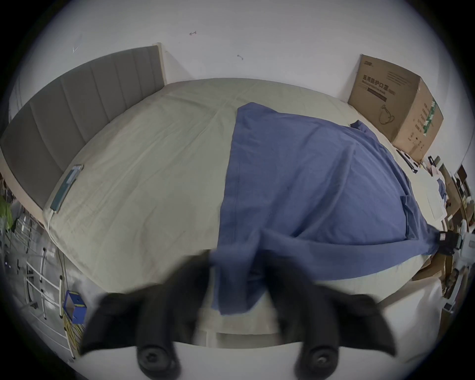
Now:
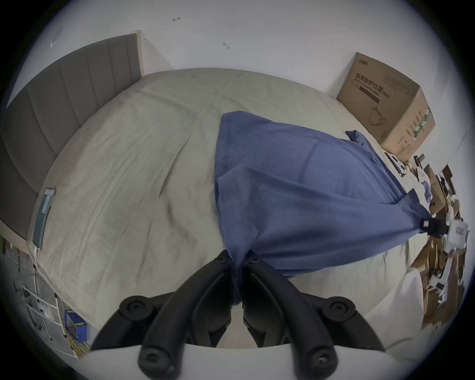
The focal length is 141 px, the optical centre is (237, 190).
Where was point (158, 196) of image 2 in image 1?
[180, 162]
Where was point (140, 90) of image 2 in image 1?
[164, 95]
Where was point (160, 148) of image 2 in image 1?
[184, 133]
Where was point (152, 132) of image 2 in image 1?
[177, 123]
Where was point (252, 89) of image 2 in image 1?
[265, 93]
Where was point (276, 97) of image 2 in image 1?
[286, 99]
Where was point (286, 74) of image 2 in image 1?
[297, 81]
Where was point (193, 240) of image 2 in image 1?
[207, 192]
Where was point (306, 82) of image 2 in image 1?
[317, 88]
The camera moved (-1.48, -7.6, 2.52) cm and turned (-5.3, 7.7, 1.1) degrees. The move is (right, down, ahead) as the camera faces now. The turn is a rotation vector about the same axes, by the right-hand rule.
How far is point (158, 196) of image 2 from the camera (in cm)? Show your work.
In image 1: (180, 162)
Lens distortion: too large to triangulate
Depth ≈ 18.7 cm
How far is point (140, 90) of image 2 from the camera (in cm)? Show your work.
In image 1: (164, 95)
Lens distortion: too large to triangulate
Depth ≈ 41.9 cm
